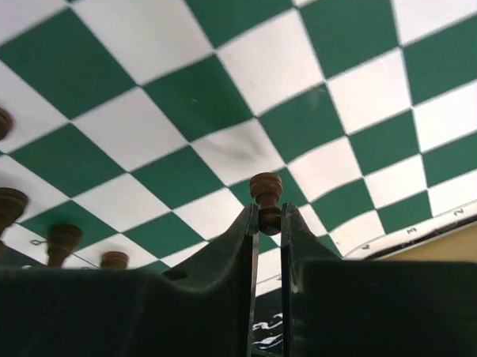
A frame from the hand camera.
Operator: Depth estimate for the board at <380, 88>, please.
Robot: 167 mm
